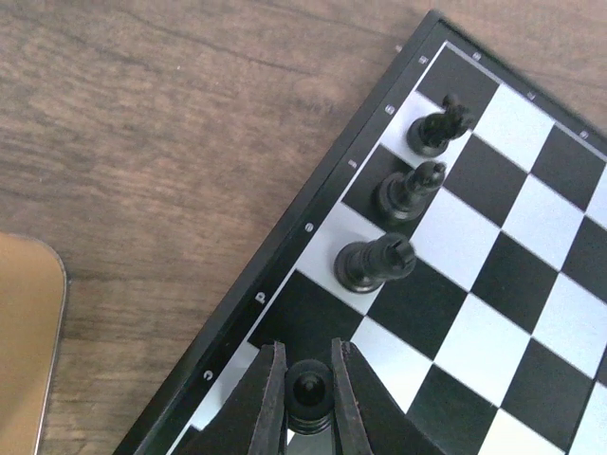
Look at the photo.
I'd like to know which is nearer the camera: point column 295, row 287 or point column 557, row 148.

Point column 295, row 287.

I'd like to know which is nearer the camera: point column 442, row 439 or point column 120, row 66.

Point column 442, row 439.

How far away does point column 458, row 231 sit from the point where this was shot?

6 in.

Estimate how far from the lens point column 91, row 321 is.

5 in.

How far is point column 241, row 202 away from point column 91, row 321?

3 in.

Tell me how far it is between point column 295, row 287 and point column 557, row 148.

5 in.

